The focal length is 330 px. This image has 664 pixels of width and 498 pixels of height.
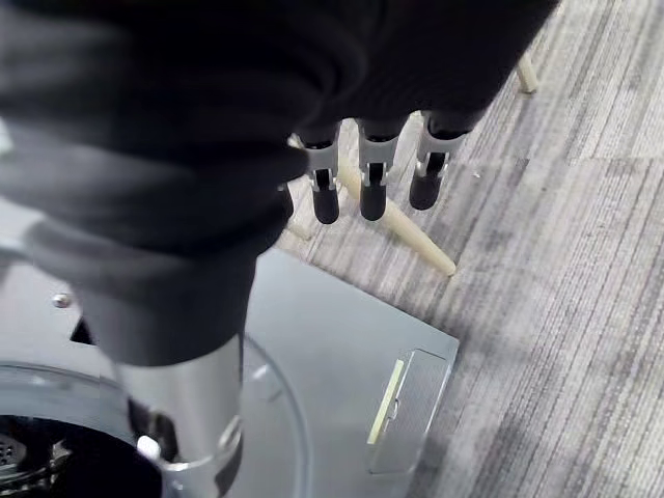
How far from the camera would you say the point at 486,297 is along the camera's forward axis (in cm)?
45.9

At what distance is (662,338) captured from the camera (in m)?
0.320

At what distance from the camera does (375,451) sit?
0.335 m

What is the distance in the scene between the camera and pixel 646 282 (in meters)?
0.347

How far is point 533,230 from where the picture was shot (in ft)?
1.479

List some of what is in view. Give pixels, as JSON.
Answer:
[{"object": "small hatch", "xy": [406, 408]}]

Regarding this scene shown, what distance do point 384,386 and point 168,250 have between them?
318 mm

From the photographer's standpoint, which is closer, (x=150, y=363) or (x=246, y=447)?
(x=150, y=363)

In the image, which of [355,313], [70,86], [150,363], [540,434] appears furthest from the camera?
[540,434]

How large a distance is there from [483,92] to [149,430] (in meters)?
0.116

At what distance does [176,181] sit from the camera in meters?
0.048

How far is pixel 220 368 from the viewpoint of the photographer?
0.237 feet

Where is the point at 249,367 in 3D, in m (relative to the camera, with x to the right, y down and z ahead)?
(-0.049, 0.076, 0.241)

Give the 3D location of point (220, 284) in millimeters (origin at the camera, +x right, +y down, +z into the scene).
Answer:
(-18, 4, 61)

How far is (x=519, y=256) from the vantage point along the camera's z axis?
1.474 feet

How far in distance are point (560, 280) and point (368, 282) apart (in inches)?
11.68

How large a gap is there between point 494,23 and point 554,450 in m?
0.427

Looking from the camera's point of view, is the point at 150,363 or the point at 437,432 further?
the point at 437,432
